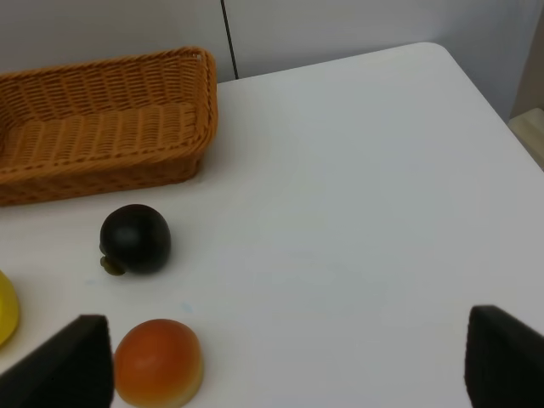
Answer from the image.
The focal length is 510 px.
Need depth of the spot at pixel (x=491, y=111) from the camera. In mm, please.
555 mm

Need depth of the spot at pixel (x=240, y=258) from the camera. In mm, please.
465 mm

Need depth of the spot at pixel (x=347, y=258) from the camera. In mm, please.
451 mm

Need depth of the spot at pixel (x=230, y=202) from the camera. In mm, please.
513 mm

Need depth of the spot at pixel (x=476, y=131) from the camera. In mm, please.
538 mm

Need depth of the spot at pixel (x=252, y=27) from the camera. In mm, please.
619 mm

